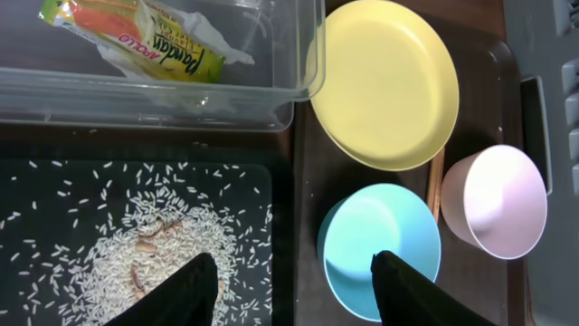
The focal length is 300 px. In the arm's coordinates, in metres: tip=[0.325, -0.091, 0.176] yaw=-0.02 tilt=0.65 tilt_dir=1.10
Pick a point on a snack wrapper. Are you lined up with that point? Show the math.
Snack wrapper: pixel (145, 41)
Going straight down, the gripper lands at: (227, 222)
Offset right in the picture ≈ -0.072 m
Offset up in the picture ≈ 0.139 m
Picture right, in the arm's axes = (cos(yaw), sin(yaw)) = (cos(-0.02), sin(-0.02)) = (1.000, -0.020)
Picture up, in the arm's axes = (-sin(yaw), cos(yaw)) = (0.020, 1.000)
Move = offset right · picture right + offset up · picture up = -0.072 · (1.000, -0.020) + 0.139 · (0.020, 1.000) = (-0.069, 0.140) m
New position = tip + move = (0.325, -0.091) + (-0.069, 0.140) = (0.256, 0.049) m
Length of the move = √((-0.069)² + 0.140²) = 0.156 m
Lined up (within 0.02 m)? 0.156 ≥ 0.02, so no
